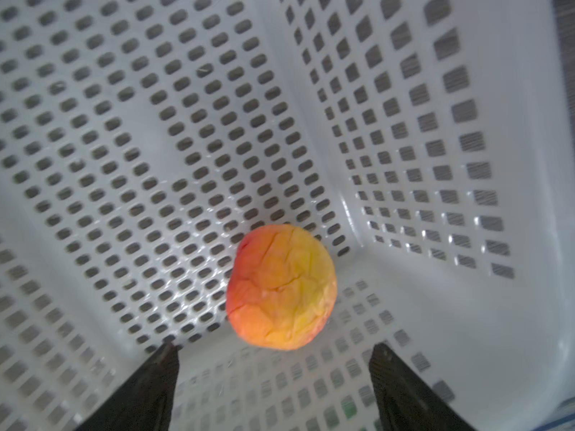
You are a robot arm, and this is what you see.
Taking point 400,365 as the reference, how far behind it is point 458,351 in depth?
Answer: Roughly 52 mm.
Roughly how far is point 400,365 from point 525,404 in the actual scene?
Answer: Roughly 77 mm.
Am I right that point 525,404 is closer to the camera than point 169,229, or not?
Answer: Yes.
